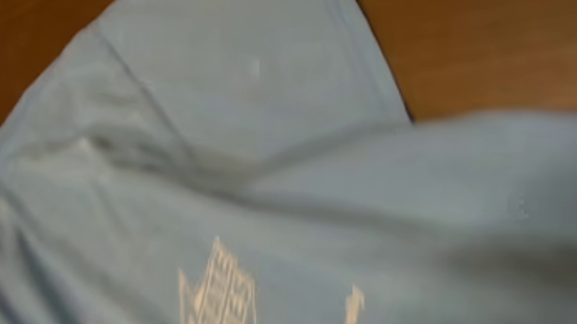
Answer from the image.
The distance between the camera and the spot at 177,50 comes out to 13.2 inches.
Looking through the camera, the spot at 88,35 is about 14.9 inches away.
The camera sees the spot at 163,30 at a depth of 13.5 inches.
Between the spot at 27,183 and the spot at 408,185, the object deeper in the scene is the spot at 27,183.
